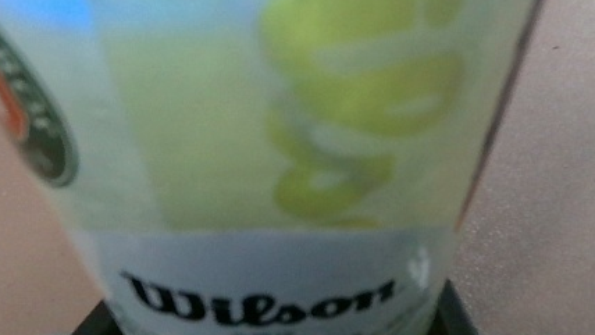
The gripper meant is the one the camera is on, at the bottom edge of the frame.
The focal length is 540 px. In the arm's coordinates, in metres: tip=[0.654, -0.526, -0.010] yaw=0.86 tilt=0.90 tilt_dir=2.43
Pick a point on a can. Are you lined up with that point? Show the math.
Can: at (289, 138)
Where the gripper would land if it went straight down: (287, 319)
Gap right in the image ≈ 0.008 m
Gap up in the image ≈ -0.029 m, ignoring height (the point only appears above the landing spot because of the viewpoint)
Image right, in the arm's axes = (cos(yaw), sin(yaw)) = (cos(0.86), sin(0.86)) = (0.652, 0.758)
Image up, in the arm's axes = (-sin(yaw), cos(yaw)) = (-0.758, 0.652)
Move = gap right × image right + gap up × image up = 0.008 × (0.652, 0.758) + (-0.029) × (-0.758, 0.652) = (0.027, -0.013) m
New position = tip + move = (0.654, -0.526) + (0.027, -0.013) = (0.681, -0.539) m
Distance to move = √(0.027² + (-0.013)²) = 0.030 m
Lined up (within 0.02 m)? 0.030 ≥ 0.02, so no
